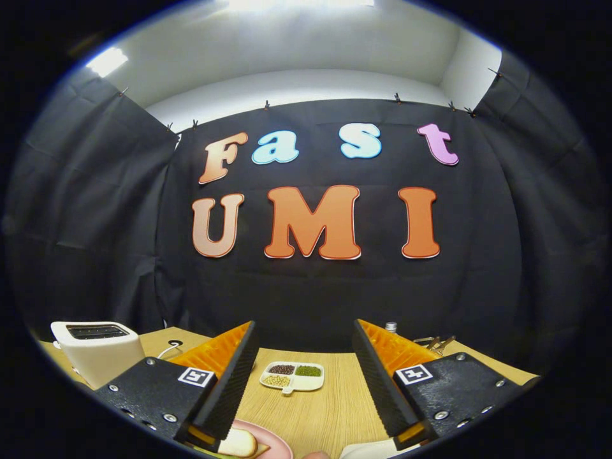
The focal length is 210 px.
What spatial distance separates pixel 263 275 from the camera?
815 mm

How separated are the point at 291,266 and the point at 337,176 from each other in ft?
1.557

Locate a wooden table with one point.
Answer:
[320, 414]

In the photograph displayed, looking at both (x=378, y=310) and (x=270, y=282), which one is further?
(x=270, y=282)

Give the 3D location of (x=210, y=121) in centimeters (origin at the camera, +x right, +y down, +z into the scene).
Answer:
(-72.6, -95.9, 128.1)

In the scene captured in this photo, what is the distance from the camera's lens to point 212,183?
3.402ft

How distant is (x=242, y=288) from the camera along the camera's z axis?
829 mm

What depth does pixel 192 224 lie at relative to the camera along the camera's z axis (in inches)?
39.66

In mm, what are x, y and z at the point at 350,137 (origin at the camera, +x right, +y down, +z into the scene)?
(220, -532, 940)

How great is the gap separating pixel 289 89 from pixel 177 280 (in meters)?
1.849

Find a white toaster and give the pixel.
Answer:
(100, 349)

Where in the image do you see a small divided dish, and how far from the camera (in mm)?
(292, 376), 392 mm

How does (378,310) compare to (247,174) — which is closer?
(378,310)

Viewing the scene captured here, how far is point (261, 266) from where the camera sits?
82.6cm

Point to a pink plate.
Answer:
(275,441)

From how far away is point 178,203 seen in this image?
1.069 m

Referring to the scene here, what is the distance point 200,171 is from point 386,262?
1.134m

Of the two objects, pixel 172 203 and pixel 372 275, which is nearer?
pixel 372 275

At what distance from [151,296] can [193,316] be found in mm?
284

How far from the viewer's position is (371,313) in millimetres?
681

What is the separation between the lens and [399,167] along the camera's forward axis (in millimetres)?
837
